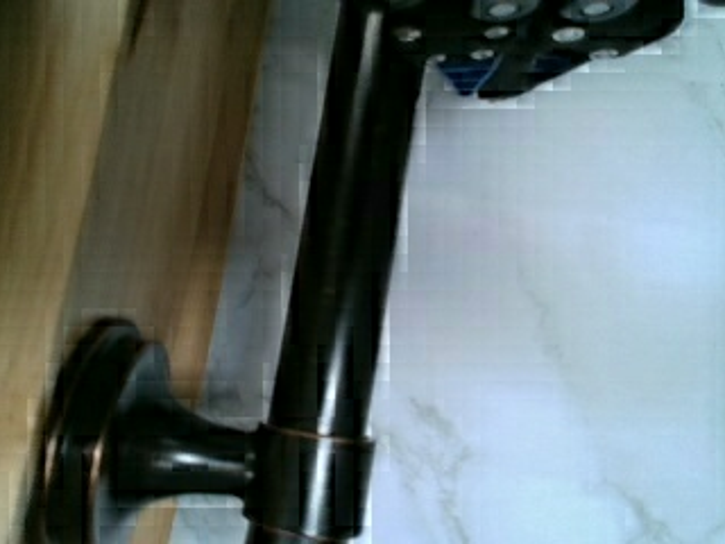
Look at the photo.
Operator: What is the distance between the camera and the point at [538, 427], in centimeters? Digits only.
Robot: 23.1
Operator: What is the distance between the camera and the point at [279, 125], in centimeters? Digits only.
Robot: 23.4
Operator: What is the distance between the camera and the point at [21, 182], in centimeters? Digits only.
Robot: 10.0
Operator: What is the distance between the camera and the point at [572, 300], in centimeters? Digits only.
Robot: 23.7
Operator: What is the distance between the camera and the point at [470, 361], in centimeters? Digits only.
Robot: 23.3
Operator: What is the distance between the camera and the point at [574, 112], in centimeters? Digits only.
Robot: 24.6
